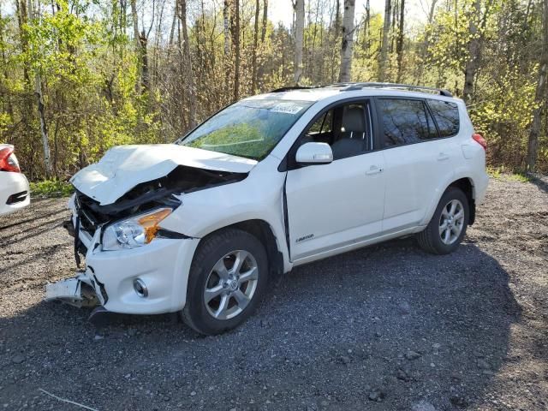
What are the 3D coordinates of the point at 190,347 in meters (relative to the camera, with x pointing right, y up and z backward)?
(-0.61, -1.04, -3.27)

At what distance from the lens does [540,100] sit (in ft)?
39.2

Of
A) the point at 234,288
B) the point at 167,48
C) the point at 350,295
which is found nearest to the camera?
the point at 234,288

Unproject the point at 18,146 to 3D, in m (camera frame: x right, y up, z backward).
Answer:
(-6.94, 1.59, -12.15)

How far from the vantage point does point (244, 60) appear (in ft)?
45.1

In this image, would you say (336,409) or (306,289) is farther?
(306,289)

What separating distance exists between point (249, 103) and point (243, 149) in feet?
3.27

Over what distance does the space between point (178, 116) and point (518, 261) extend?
10652 mm

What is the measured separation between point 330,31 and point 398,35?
16.7m

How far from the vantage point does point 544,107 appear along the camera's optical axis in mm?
14758

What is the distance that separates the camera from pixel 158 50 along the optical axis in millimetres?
15414

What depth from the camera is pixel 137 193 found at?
330 cm

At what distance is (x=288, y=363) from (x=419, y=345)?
0.99 m

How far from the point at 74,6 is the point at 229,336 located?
10.3m

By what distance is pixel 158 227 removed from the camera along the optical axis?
9.82 ft

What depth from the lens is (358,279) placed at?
4.41 m

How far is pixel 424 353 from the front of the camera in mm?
3205

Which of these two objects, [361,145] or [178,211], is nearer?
[178,211]

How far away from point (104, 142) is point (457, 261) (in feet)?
32.3

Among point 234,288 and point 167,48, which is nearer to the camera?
point 234,288

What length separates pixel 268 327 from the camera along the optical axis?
3.53 m

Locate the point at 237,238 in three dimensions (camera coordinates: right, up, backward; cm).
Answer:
(-27, -24, -332)

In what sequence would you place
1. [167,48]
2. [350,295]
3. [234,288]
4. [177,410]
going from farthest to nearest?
1. [167,48]
2. [350,295]
3. [234,288]
4. [177,410]
